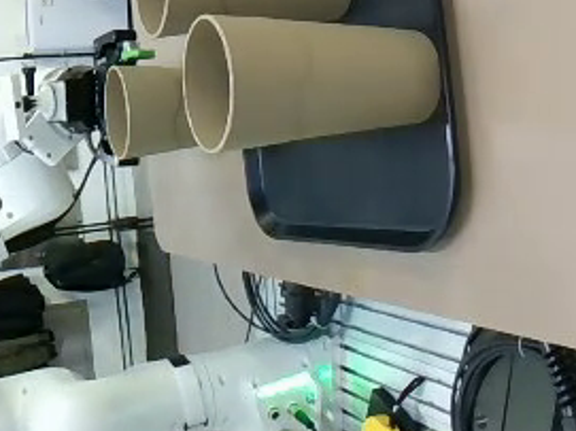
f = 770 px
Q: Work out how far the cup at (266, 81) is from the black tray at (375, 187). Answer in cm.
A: 18.7 cm
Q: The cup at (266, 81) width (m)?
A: 0.070 m
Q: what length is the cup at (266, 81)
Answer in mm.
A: 170 mm
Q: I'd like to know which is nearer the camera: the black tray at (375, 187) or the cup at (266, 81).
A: the cup
